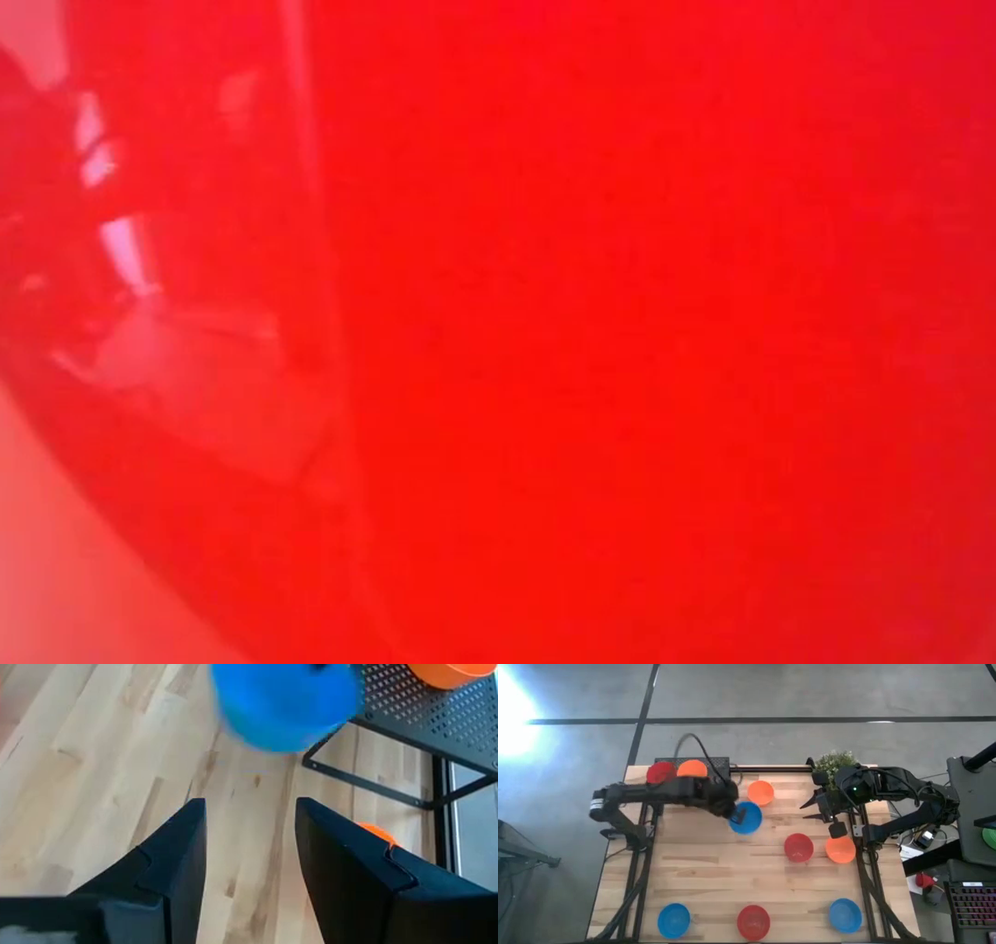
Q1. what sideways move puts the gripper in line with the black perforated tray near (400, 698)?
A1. Right by 20.4cm.

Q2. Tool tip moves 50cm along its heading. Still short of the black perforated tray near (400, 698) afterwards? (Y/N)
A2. N.

